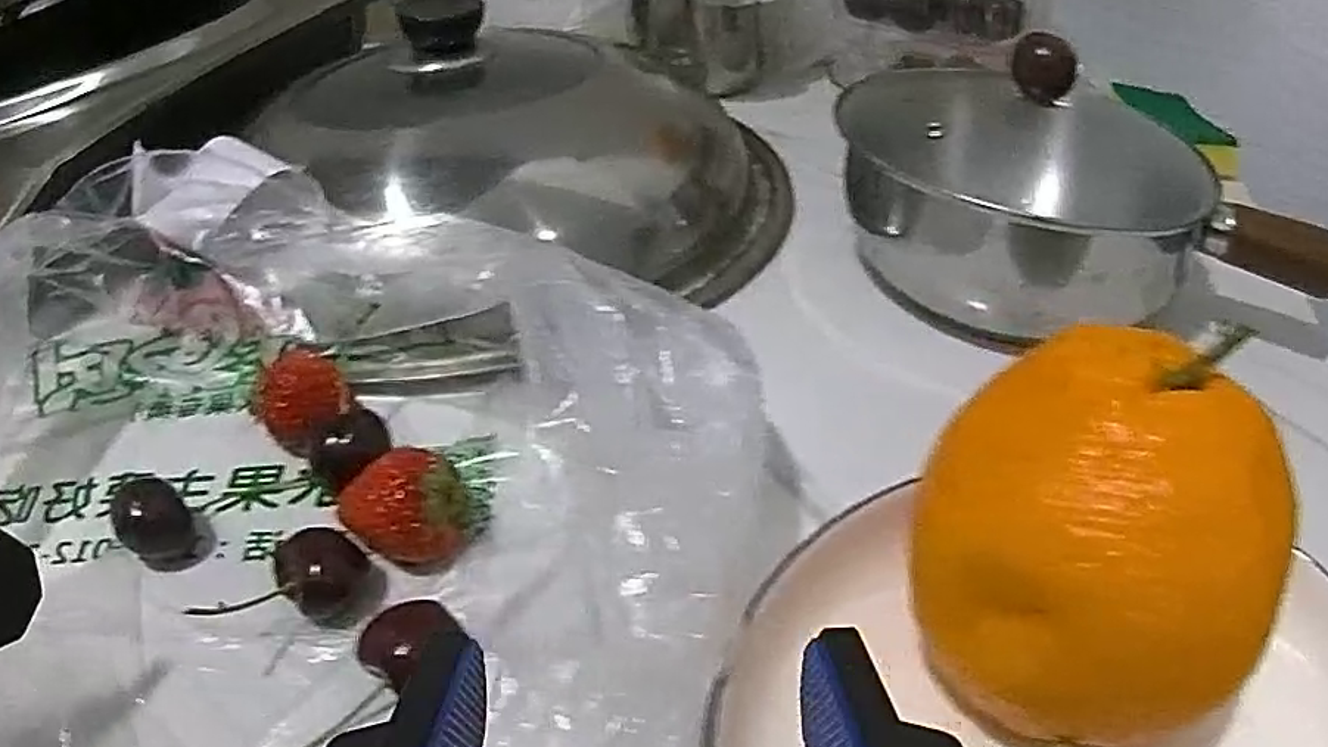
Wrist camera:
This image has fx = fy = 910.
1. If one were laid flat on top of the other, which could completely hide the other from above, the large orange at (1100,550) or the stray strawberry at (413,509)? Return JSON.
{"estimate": "the large orange"}
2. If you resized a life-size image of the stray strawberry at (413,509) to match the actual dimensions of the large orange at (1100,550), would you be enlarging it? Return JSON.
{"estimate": "yes"}
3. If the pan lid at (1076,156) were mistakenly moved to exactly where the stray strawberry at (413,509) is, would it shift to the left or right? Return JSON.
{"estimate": "left"}
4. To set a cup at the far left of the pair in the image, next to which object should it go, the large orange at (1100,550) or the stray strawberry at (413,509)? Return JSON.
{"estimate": "the stray strawberry"}
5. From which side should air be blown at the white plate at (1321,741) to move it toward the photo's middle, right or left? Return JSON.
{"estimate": "right"}
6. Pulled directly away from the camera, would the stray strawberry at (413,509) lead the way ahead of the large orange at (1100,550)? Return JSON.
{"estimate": "yes"}
